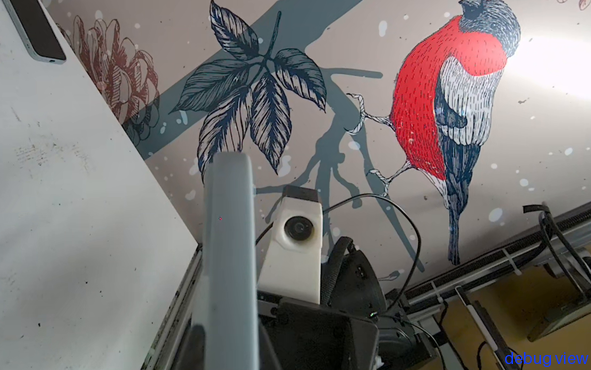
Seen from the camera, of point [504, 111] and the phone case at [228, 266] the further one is point [504, 111].
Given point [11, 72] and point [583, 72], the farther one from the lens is point [583, 72].
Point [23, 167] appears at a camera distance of 38.9 centimeters.
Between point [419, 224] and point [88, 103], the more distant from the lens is point [419, 224].
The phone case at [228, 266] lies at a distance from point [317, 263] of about 22.0 centimeters.
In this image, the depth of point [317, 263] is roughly 29.5 centimeters.
